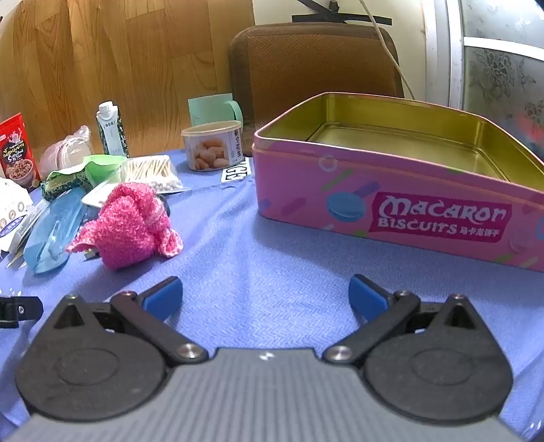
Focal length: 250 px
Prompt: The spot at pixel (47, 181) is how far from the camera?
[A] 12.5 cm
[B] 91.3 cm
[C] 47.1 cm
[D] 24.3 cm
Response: D

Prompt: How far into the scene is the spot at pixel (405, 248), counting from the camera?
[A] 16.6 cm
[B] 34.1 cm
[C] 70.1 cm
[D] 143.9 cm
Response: A

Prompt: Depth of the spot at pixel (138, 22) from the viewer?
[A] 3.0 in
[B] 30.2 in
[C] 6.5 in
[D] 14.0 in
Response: D

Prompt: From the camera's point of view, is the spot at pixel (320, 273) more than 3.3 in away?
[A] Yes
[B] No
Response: A

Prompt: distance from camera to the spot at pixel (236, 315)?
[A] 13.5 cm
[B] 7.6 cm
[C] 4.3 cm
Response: A

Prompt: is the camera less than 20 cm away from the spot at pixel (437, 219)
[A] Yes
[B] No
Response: A

